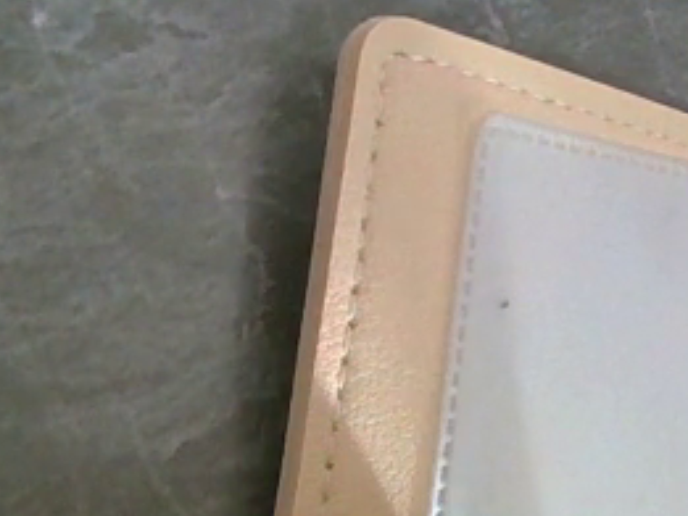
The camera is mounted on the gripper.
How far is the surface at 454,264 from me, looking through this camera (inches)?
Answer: around 3.8 inches
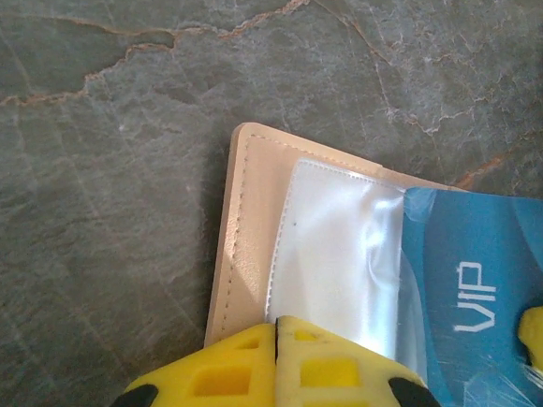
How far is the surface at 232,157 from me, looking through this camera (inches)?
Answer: around 3.8 inches
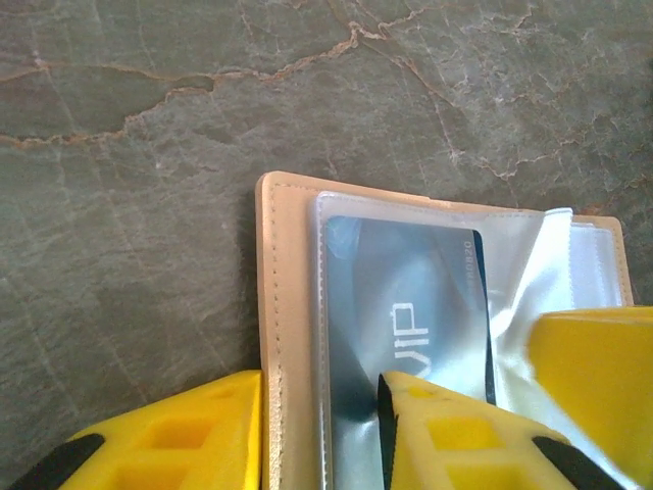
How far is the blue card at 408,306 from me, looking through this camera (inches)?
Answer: around 4.1 inches
